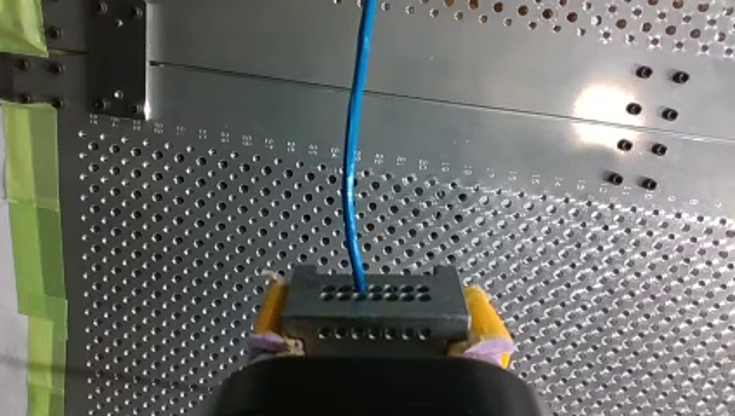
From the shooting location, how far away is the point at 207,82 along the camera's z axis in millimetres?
455

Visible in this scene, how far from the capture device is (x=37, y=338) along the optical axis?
54.1 centimetres

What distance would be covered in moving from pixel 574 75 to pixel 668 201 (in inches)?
5.57

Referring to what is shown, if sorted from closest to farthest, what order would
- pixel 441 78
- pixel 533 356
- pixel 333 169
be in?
pixel 441 78 < pixel 333 169 < pixel 533 356

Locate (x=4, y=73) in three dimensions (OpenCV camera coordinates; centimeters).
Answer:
(-32.4, -13.2, 46.3)

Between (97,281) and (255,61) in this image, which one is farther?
(97,281)

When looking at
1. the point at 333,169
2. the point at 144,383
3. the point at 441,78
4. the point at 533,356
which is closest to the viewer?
the point at 441,78

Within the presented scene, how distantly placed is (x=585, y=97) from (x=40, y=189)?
19.62 inches

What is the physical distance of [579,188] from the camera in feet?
1.51

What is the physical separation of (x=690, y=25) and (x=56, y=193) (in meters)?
0.57

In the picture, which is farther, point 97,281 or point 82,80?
point 97,281

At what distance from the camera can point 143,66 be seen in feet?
1.48

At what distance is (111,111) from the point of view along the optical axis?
0.46m

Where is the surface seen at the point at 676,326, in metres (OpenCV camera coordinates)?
(0.290, 0.098, 0.495)

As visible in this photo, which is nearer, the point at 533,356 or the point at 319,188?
the point at 319,188

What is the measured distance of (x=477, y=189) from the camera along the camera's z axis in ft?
1.54

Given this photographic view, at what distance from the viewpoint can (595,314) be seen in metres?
0.50

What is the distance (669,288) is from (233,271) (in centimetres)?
41.0

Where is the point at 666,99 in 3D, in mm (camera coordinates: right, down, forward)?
(247, -102, 436)

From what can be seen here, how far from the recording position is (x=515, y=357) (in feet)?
1.69

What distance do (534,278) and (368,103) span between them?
22.3cm

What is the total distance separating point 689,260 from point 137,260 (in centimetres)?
51.6

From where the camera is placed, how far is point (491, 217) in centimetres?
47.4
